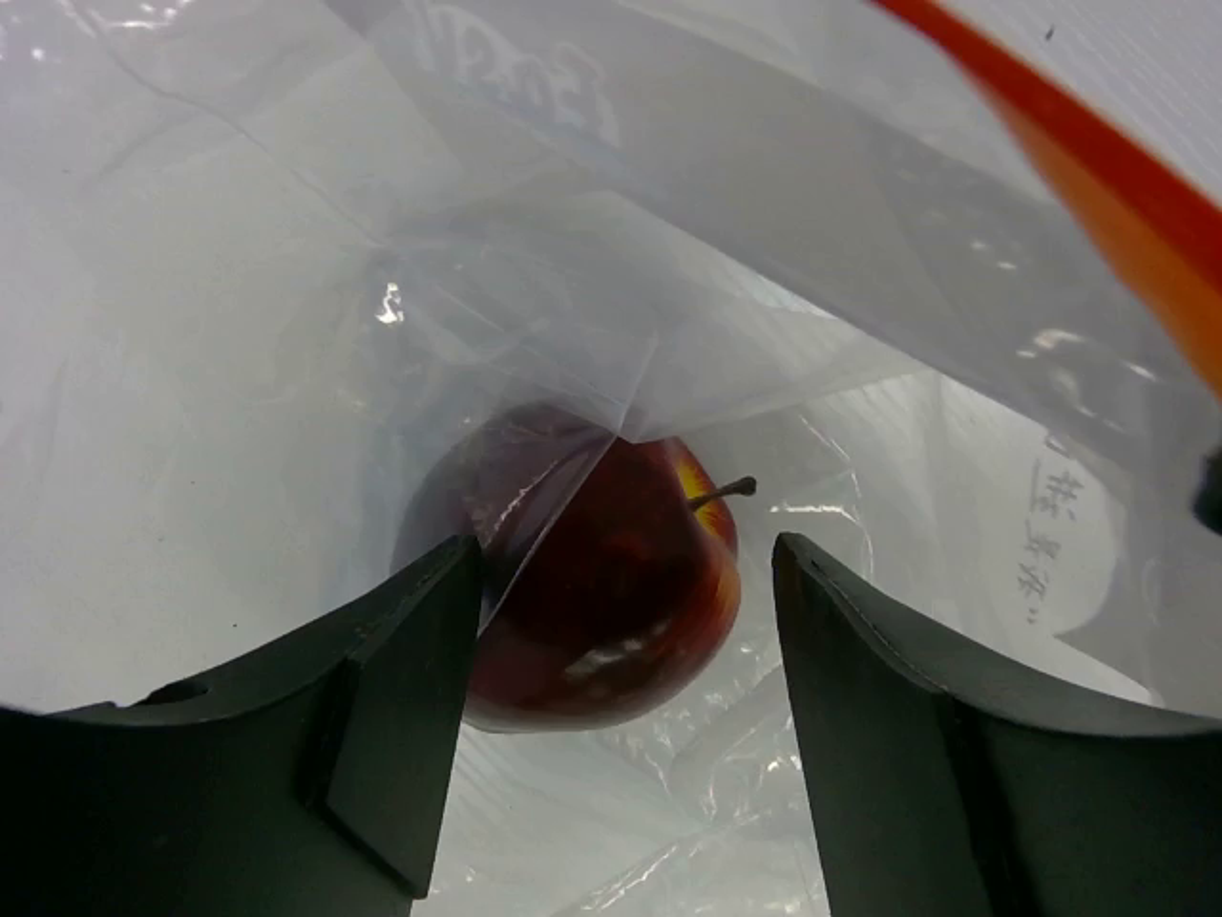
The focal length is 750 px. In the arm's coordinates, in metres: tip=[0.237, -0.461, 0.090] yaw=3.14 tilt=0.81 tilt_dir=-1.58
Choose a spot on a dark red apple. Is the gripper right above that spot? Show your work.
Dark red apple: pixel (617, 610)
Spot straight below the gripper: (625, 555)
Error right in the picture: about -0.001 m
Error up in the picture: about -0.009 m
Picture right, in the arm's axes = (cos(yaw), sin(yaw)) = (cos(3.14), sin(3.14)) = (-1.000, 0.002)
Picture up, in the arm's axes = (-sin(yaw), cos(yaw)) = (-0.002, -1.000)
Move = error right * picture right + error up * picture up = -0.001 * (-1.000, 0.002) + (-0.009) * (-0.002, -1.000) = (0.001, 0.009) m
Target = tip + move = (0.237, -0.461) + (0.001, 0.009) = (0.238, -0.452) m
Length of the move = sqrt(0.001^2 + 0.009^2) = 0.009 m
Lined up (within 0.02 m)? 0.009 < 0.02, so yes
